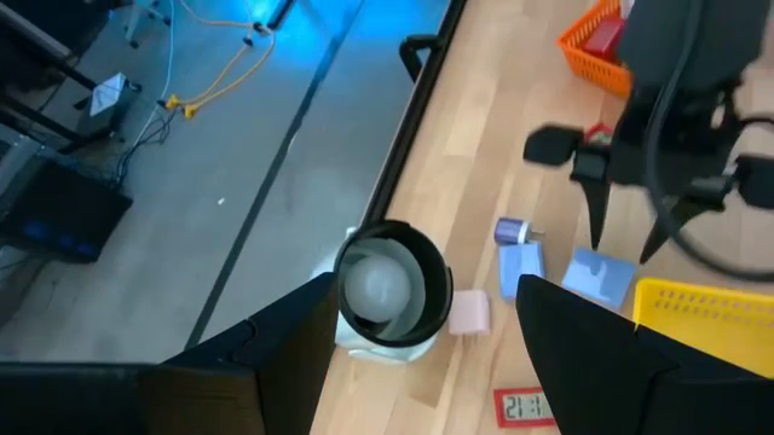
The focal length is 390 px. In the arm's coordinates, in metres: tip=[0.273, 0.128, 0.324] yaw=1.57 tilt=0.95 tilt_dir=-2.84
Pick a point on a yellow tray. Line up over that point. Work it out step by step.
Yellow tray: pixel (716, 319)
Going straight down, the gripper lands at: (538, 406)
Offset right in the image ≈ 0.165 m
Offset up in the image ≈ 0.064 m
Image right, in the arm's axes = (cos(yaw), sin(yaw)) = (cos(1.57), sin(1.57)) = (0.001, 1.000)
Image up, in the arm's axes = (-sin(yaw), cos(yaw)) = (-1.000, 0.001)
Move = offset right × image right + offset up × image up = 0.165 × (0.001, 1.000) + 0.064 × (-1.000, 0.001) = (-0.064, 0.165) m
Goal = tip + move = (0.273, 0.128) + (-0.064, 0.165) = (0.209, 0.293) m
Distance to move = √((-0.064)² + 0.165²) = 0.177 m
Lined up before moving (within 0.02 m)? 0.177 ≥ 0.02, so no
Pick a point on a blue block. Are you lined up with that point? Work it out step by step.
Blue block: pixel (520, 257)
Going straight down, the gripper lands at: (538, 406)
Offset right in the image ≈ 0.011 m, after correcting for the viewing angle (in raw pixels, the point is left of the landing spot)
Offset up in the image ≈ 0.142 m
Image right, in the arm's axes = (cos(yaw), sin(yaw)) = (cos(1.57), sin(1.57)) = (0.001, 1.000)
Image up, in the arm's axes = (-sin(yaw), cos(yaw)) = (-1.000, 0.001)
Move = offset right × image right + offset up × image up = 0.011 × (0.001, 1.000) + 0.142 × (-1.000, 0.001) = (-0.142, 0.011) m
Goal = tip + move = (0.273, 0.128) + (-0.142, 0.011) = (0.131, 0.139) m
Distance to move = √((-0.142)² + 0.011²) = 0.142 m
Lined up (within 0.02 m)? 0.142 ≥ 0.02, so no
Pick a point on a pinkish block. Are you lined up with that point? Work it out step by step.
Pinkish block: pixel (468, 315)
Going straight down, the gripper lands at: (538, 406)
Offset right in the image ≈ -0.052 m
Offset up in the image ≈ 0.088 m
Image right, in the arm's axes = (cos(yaw), sin(yaw)) = (cos(1.57), sin(1.57)) = (0.001, 1.000)
Image up, in the arm's axes = (-sin(yaw), cos(yaw)) = (-1.000, 0.001)
Move = offset right × image right + offset up × image up = -0.052 × (0.001, 1.000) + 0.088 × (-1.000, 0.001) = (-0.088, -0.052) m
Goal = tip + move = (0.273, 0.128) + (-0.088, -0.052) = (0.185, 0.076) m
Distance to move = √((-0.088)² + (-0.052)²) = 0.102 m
Lined up (within 0.02 m)? 0.102 ≥ 0.02, so no
